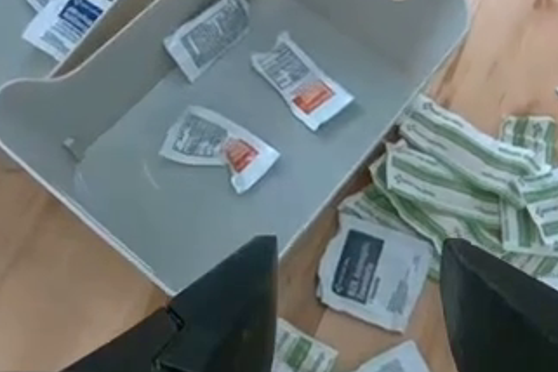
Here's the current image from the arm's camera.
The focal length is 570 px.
[request] With respect to the gripper, is the packet at <209, 141> located on the left or on the right?
[reply] left
[request] How far does the hand have to reach forward to get level with the packet at <209, 141>?
[reply] 20.2 centimeters
[request] From the fingertips, how far forward (along the gripper axis) is the orange-red label at <313, 96>?
[reply] 22.5 centimeters
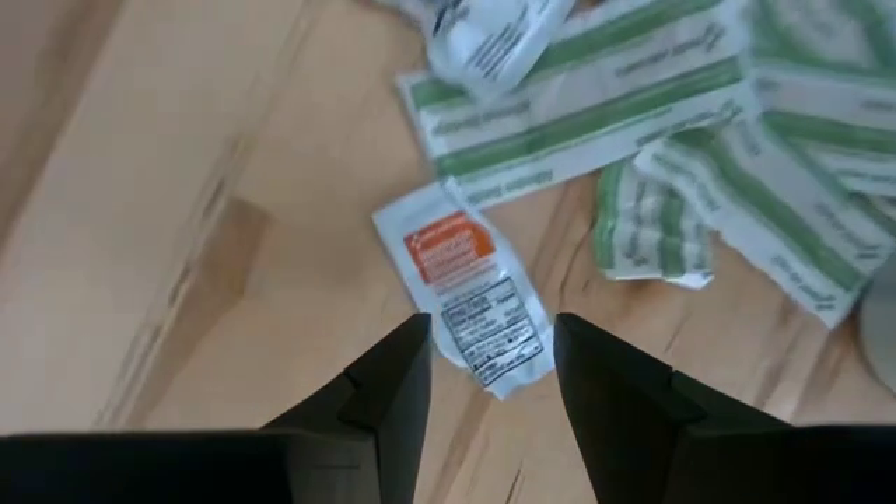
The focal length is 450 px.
[request] With respect to the gripper, is the green-and-white packet at <636, 77> located on the left or on the right?
[reply] right
[request] How far does the hand have to reach forward to get level with the green-and-white packet at <636, 77>?
[reply] 3.6 centimeters
